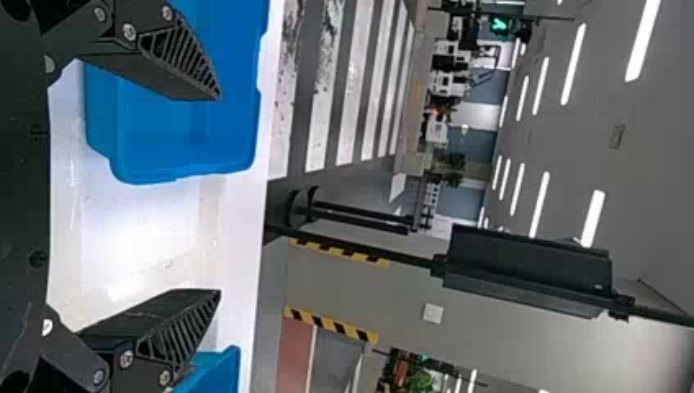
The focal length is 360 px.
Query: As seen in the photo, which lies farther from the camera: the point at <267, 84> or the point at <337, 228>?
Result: The point at <337, 228>.
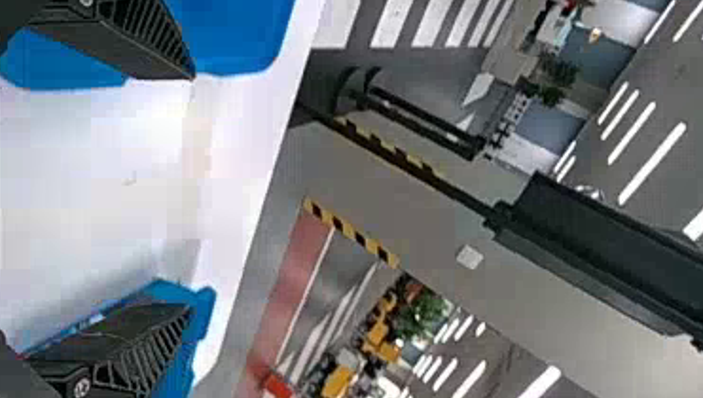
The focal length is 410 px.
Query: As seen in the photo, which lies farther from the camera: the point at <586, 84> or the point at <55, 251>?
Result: The point at <586, 84>.
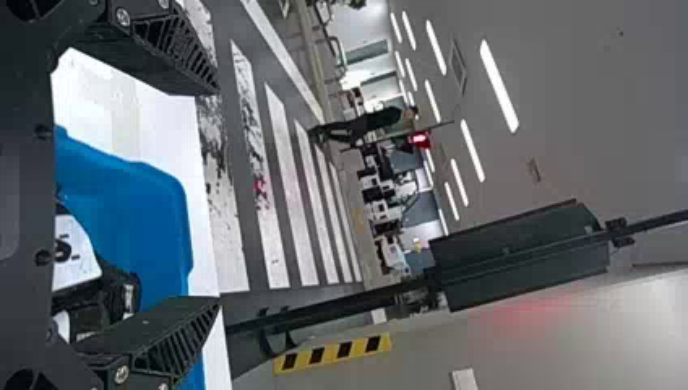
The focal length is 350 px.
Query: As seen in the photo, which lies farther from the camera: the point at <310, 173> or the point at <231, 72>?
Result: The point at <310, 173>.
